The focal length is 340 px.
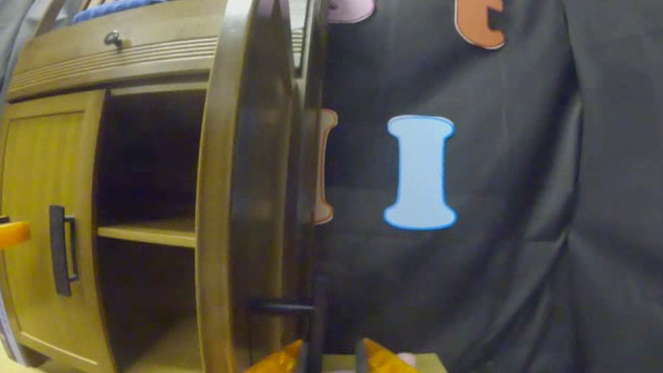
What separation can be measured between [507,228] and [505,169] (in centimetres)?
17.8

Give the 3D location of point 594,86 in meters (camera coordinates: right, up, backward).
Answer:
(0.762, 0.347, -0.716)

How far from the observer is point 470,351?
0.78 metres

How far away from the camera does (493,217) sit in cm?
78.6

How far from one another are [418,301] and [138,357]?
2.152 ft

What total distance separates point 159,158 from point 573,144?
1.07 meters

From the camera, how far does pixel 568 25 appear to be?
31.37 inches

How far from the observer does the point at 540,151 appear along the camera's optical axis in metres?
0.79

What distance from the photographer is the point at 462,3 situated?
808 millimetres

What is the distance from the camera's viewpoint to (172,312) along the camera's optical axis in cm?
67.1

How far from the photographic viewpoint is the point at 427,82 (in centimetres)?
80.6

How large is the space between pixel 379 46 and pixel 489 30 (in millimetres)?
355

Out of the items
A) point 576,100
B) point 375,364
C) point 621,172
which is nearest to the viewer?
point 375,364

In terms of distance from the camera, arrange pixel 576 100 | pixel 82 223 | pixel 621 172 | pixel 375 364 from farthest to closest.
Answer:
pixel 576 100 > pixel 621 172 > pixel 82 223 > pixel 375 364

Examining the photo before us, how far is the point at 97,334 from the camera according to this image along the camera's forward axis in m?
0.37

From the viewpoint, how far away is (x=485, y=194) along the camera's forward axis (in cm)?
78.6

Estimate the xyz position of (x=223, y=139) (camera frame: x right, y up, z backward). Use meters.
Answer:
(-0.039, 0.020, -0.117)

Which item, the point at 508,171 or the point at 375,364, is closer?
the point at 375,364

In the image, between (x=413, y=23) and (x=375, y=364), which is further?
(x=413, y=23)

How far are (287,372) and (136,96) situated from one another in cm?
44.0

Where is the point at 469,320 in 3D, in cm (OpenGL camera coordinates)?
(37.4, -40.5, -78.3)

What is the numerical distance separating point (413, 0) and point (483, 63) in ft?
0.93

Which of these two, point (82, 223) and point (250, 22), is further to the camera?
point (82, 223)
